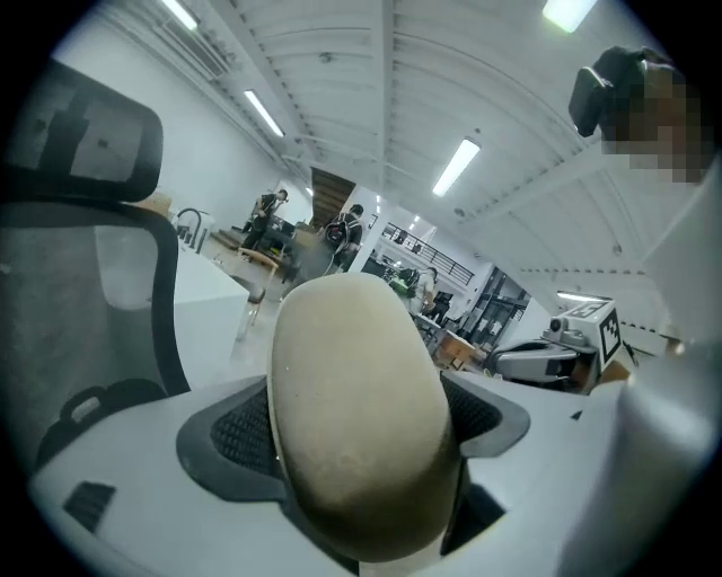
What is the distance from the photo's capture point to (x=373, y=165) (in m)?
2.939

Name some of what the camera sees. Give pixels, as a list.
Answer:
- case (355,416)

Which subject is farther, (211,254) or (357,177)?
(357,177)

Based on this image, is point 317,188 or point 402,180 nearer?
point 402,180

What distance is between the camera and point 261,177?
3853mm

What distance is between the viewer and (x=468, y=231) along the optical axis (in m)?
3.097

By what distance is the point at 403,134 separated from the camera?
182.6 centimetres

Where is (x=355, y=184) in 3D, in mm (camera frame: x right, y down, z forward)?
(-99, -2595, 3773)

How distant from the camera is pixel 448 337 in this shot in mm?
3314

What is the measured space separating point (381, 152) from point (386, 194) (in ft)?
3.869

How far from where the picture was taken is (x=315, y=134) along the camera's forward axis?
8.724 feet

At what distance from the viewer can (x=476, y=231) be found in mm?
3052

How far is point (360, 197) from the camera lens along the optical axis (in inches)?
149.28

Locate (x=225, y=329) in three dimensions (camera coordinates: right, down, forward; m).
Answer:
(-0.817, 0.241, 0.862)

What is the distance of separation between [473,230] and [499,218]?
31.64 inches

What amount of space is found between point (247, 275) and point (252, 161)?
314.7 cm

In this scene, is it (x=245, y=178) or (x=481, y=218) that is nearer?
(x=481, y=218)

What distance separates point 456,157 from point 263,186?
4.978m
